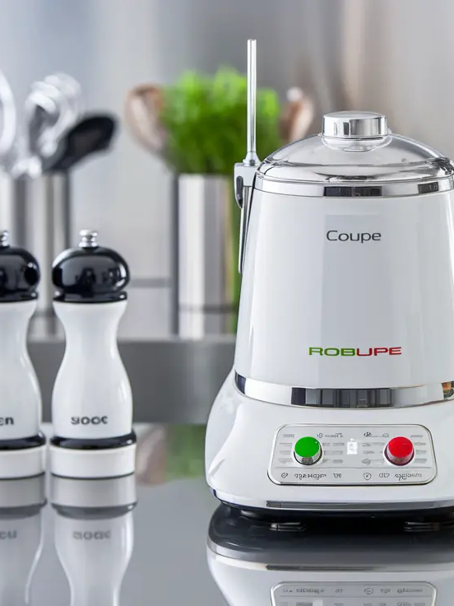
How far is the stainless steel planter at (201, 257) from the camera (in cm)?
350.9
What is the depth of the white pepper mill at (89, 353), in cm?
208.7
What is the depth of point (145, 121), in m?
3.623
